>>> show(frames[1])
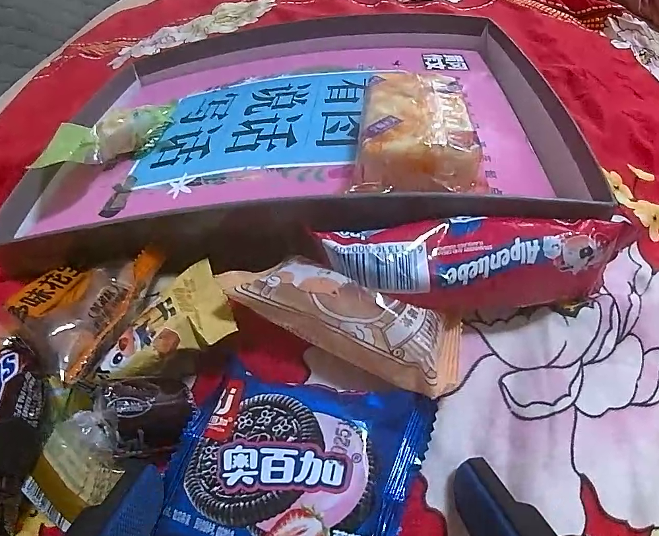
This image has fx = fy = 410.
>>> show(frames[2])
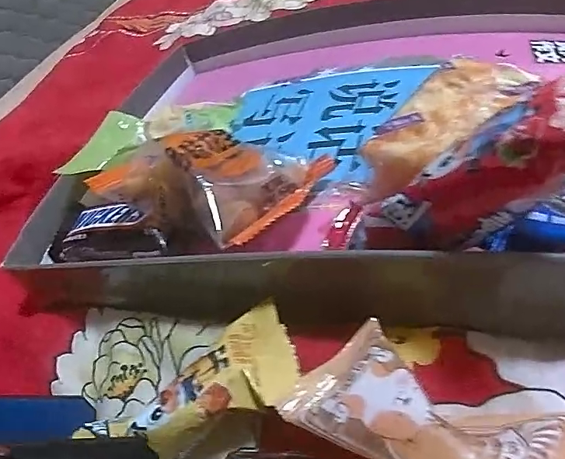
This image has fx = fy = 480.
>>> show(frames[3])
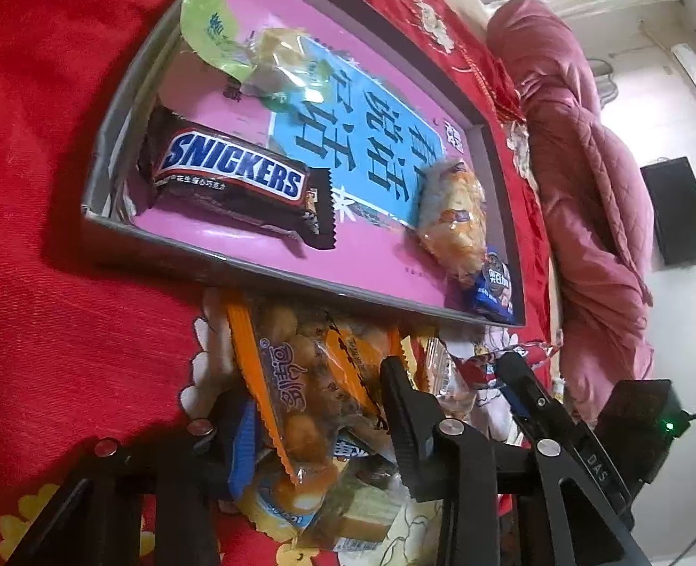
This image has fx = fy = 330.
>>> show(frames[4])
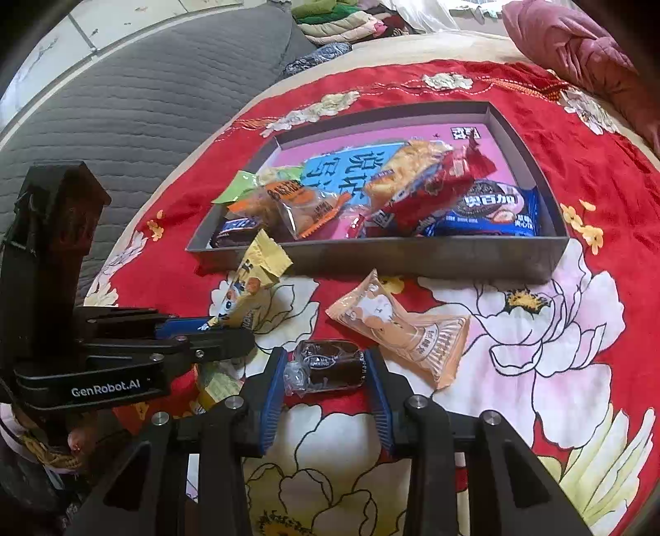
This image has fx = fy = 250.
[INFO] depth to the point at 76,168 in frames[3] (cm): 8
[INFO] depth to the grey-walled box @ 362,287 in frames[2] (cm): 14
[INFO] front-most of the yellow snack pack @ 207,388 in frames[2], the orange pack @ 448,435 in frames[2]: orange pack
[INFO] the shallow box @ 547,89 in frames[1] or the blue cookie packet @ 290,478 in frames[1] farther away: shallow box
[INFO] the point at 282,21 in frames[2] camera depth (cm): 31
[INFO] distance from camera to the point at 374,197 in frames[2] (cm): 17
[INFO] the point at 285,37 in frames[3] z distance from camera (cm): 11
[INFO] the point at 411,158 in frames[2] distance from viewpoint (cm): 15
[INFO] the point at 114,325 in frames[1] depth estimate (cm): 12
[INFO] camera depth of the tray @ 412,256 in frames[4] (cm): 14
